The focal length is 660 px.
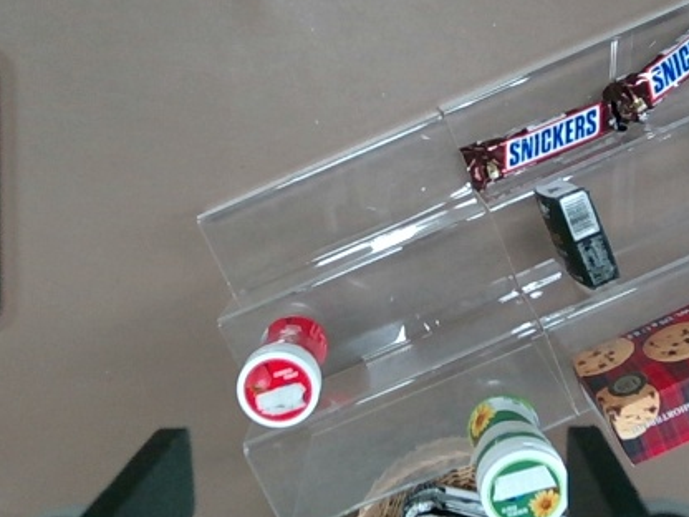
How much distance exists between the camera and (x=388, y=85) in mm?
562

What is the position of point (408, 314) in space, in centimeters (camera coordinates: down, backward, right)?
(5.0, -60.3, 5.8)

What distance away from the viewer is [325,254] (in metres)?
0.59

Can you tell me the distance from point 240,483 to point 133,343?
16.3cm

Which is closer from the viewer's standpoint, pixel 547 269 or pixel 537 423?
pixel 537 423

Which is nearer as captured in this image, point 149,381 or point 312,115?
point 312,115

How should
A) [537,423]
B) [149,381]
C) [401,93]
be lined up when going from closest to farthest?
[537,423], [401,93], [149,381]

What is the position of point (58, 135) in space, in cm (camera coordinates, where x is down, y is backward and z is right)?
(-10.7, -59.4, -24.2)

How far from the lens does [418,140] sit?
1.859ft

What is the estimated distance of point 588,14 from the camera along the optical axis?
1.770 feet

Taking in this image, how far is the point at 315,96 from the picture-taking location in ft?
1.87

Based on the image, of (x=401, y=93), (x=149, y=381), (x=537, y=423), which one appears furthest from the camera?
(x=149, y=381)

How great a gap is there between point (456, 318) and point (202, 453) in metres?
0.26

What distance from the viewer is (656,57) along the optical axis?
495 millimetres

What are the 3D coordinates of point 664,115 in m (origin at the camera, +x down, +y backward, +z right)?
(-0.124, -0.536, 0.278)

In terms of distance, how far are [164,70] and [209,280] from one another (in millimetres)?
187

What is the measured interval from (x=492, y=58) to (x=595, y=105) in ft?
0.35

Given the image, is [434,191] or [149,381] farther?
[149,381]

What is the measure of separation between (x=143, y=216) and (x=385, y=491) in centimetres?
31.0

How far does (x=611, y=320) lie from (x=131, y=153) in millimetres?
421

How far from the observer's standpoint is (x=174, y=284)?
0.61 m

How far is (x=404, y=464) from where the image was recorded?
524mm

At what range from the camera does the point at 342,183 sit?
0.58 m
